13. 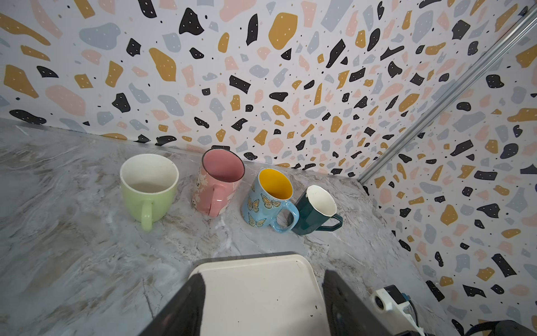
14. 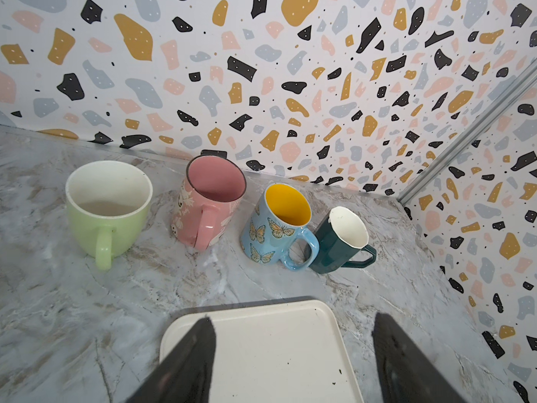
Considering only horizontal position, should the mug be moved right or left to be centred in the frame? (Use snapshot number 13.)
right
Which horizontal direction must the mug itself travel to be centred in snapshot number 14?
right
